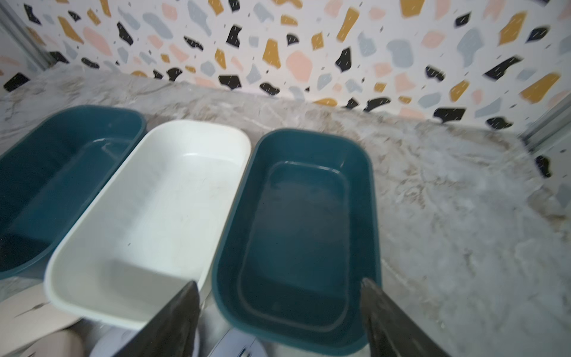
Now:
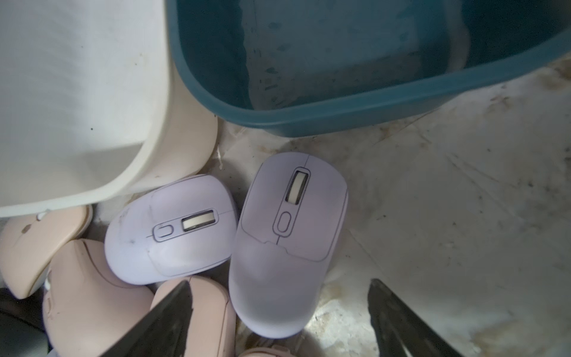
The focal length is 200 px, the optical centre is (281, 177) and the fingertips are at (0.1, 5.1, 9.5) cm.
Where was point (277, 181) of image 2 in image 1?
[232, 352]
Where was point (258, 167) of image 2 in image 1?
[224, 333]
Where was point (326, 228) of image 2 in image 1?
out of view
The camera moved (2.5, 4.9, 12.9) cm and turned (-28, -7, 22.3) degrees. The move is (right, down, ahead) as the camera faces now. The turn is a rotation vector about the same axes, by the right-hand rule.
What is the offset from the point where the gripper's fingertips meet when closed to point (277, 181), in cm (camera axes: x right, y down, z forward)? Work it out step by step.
Match in image 1: (232, 352)
Lens distortion: small, but non-square pixels can throw off triangulation
Depth ≈ 11.0 cm
Right of the camera = (x − centre x) × depth / focal length = (277 − 281) × 11.0 / 200 = -0.2 cm
Down from the camera = (y − centre y) × depth / focal length = (181 − 177) × 11.0 / 200 = 0.2 cm
From the fingertips = (right, down, depth) − fingertips = (-0.2, 0.2, 11.0) − (0.1, 5.1, 9.5) = (-0.3, -4.9, 1.5) cm
Would the fingertips close on that exact spot? no
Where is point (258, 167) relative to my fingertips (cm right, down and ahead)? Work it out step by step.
Match in image 1: (224, 333)
Lens distortion: small, but non-square pixels can throw off triangulation
Depth ≈ 14.7 cm
Right of the camera = (x − centre x) × depth / focal length = (258 − 281) × 14.7 / 200 = -1.7 cm
Down from the camera = (y − centre y) × depth / focal length = (167 − 177) × 14.7 / 200 = -0.7 cm
From the fingertips = (right, down, depth) − fingertips = (-1.7, -0.7, 14.7) − (0.1, 5.1, 9.5) = (-1.8, -5.8, 5.2) cm
Would the fingertips close on that exact spot? no
